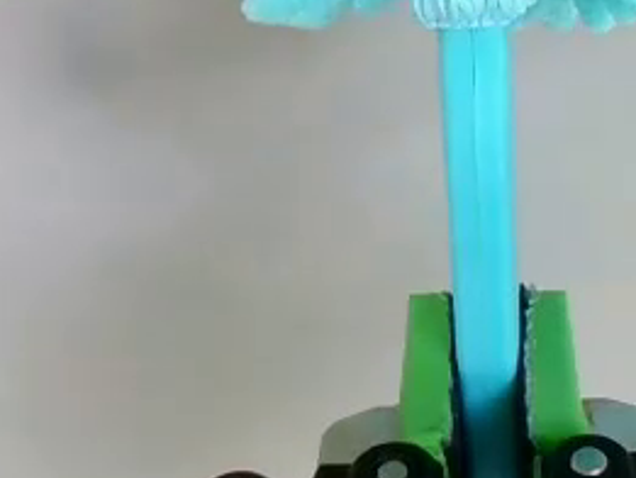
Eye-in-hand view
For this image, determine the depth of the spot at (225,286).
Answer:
33.2 centimeters.
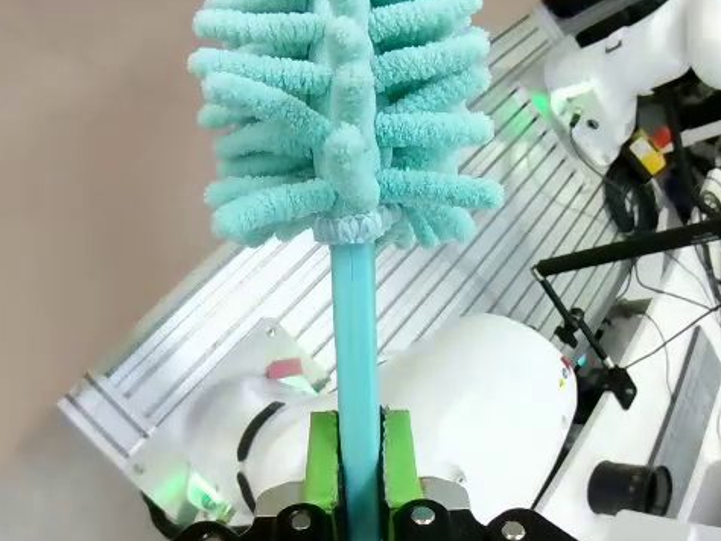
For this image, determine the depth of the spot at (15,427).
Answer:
36.4 centimeters.
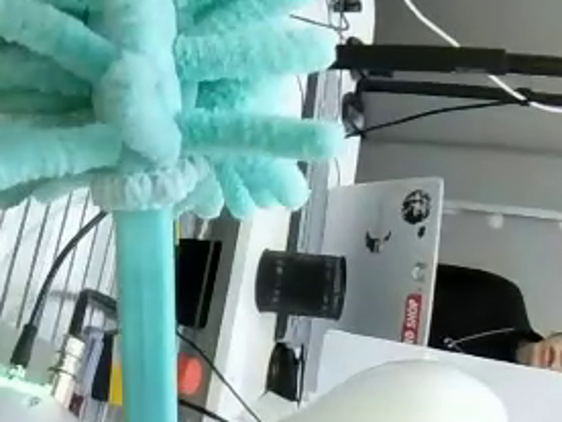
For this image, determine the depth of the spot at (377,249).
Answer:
116.0 centimeters.
